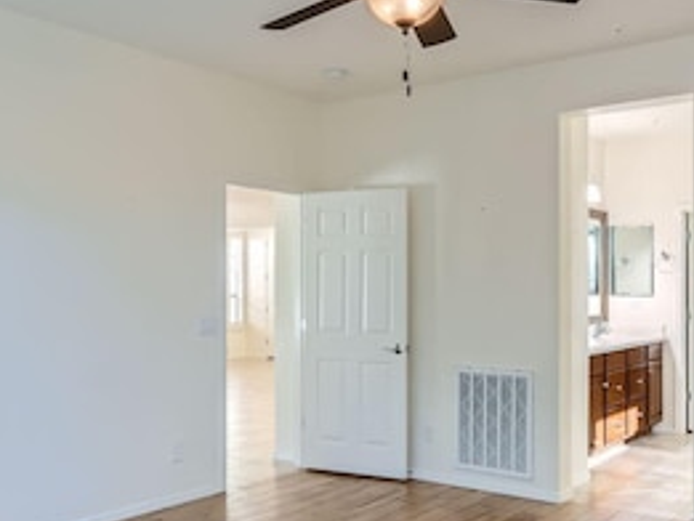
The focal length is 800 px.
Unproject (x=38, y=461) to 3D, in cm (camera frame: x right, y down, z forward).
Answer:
(-162, 106, 419)

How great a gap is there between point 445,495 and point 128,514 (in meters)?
1.95

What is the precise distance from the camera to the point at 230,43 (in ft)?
15.1

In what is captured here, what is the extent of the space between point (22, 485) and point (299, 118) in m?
3.15

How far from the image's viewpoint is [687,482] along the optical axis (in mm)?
5251

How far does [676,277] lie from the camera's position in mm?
7131

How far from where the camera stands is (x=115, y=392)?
4.58 meters

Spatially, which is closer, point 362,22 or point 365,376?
point 362,22

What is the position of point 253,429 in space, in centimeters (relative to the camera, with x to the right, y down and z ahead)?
(-88, 160, 750)

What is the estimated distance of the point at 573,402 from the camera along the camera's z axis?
5.08 metres

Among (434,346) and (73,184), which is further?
(434,346)

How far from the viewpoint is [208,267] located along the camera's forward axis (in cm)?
513

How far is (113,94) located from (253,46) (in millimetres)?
848

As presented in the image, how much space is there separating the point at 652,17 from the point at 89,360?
3.51 metres

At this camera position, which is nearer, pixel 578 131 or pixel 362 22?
pixel 362 22

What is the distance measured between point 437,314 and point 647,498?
1.76m

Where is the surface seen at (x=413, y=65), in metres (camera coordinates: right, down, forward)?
(0.41, -1.21, 5.03)

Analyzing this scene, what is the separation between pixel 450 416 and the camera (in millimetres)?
5383

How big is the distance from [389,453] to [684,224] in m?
3.50

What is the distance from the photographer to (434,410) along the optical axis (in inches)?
216

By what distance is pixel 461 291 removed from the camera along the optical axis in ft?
17.6
